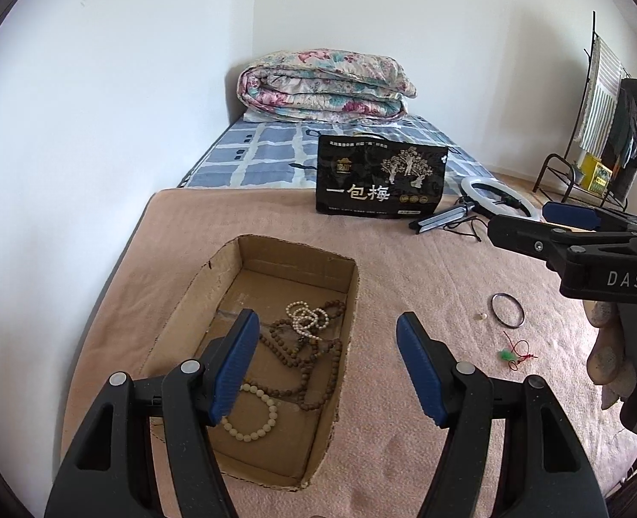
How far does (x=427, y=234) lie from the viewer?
0.463 meters

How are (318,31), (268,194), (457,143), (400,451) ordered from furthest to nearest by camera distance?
(457,143), (318,31), (268,194), (400,451)

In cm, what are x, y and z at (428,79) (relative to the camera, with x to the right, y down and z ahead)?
(67.0, -109.0, 123.3)

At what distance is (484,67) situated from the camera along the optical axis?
112.0 centimetres

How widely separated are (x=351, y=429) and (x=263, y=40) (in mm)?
1637

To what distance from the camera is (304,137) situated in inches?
32.65

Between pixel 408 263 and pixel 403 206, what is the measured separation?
12.4cm

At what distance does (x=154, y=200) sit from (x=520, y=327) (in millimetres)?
704

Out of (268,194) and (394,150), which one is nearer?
(394,150)

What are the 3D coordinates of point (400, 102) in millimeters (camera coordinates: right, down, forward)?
(347, -661, 943)

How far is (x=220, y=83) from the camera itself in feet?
2.546

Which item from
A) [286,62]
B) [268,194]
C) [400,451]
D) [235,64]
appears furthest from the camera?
[235,64]

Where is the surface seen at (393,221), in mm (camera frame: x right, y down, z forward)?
(143, -71, 488)

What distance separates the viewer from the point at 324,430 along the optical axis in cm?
19.0

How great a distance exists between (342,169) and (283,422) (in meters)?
0.384

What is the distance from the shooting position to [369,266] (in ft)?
1.303

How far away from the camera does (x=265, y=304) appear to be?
32.5 cm

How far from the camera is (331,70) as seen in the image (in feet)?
2.695

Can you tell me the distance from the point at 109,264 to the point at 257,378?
0.321 metres

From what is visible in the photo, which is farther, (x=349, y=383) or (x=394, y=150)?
(x=394, y=150)

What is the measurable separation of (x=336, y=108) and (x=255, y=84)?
13.52 inches

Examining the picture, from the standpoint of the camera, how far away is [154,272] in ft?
1.151

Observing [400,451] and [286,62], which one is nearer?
[400,451]
